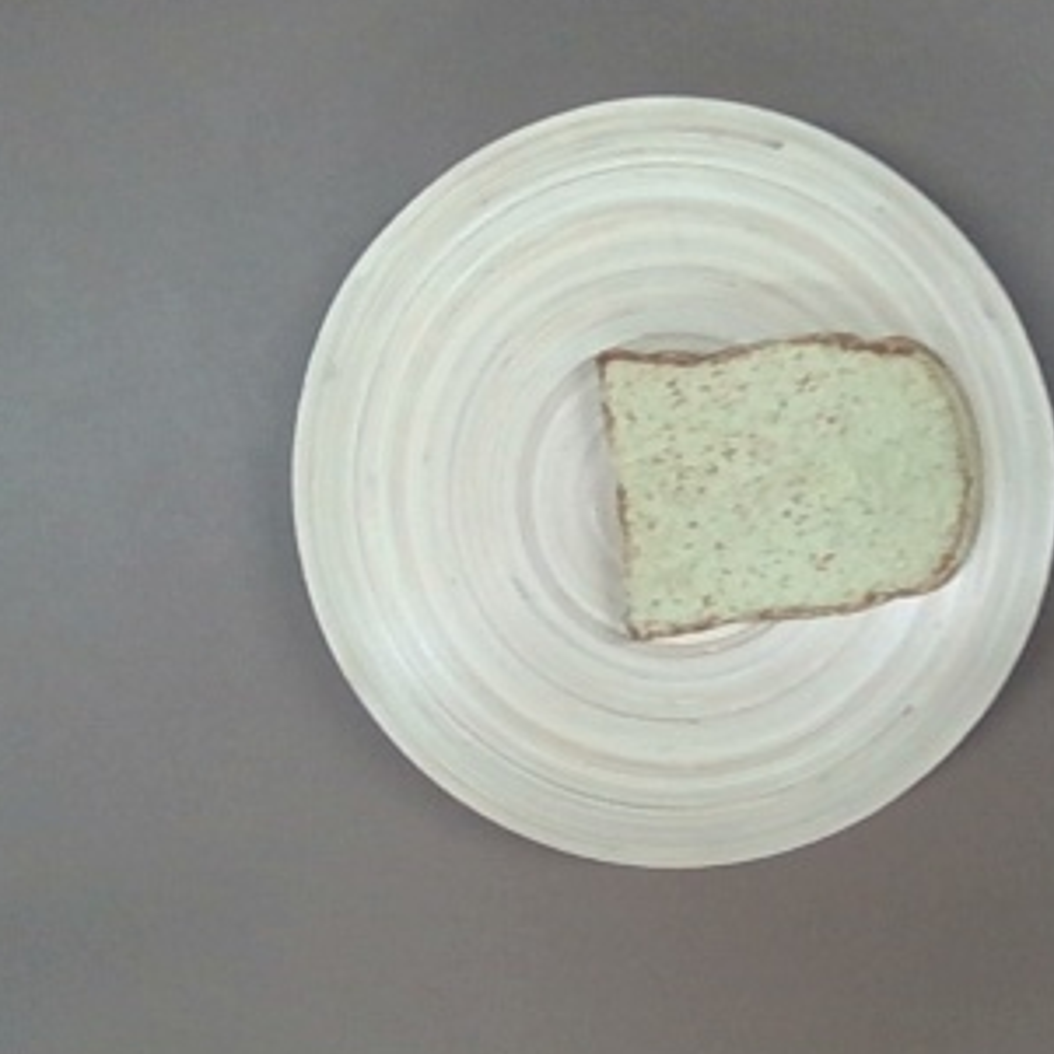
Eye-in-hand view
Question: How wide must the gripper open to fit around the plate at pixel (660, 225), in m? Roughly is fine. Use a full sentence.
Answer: The plate at pixel (660, 225) is roughly 0.30 m across.

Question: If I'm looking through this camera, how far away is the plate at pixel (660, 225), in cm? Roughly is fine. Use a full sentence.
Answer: The estimated depth of the plate at pixel (660, 225) from the camera is 53 cm.

